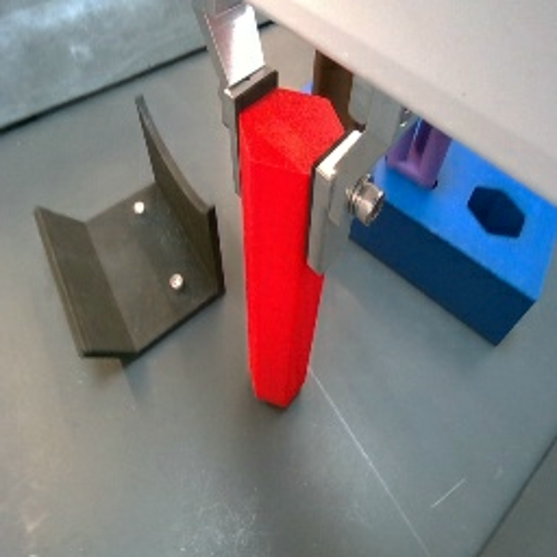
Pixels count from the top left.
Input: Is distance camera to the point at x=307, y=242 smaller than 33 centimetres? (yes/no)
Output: yes
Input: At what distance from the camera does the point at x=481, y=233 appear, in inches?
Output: 10 inches
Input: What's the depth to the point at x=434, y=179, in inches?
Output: 10 inches
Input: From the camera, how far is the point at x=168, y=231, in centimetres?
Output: 30 centimetres
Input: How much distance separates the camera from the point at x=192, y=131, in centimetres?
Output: 38 centimetres
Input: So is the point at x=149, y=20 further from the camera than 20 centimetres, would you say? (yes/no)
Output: yes
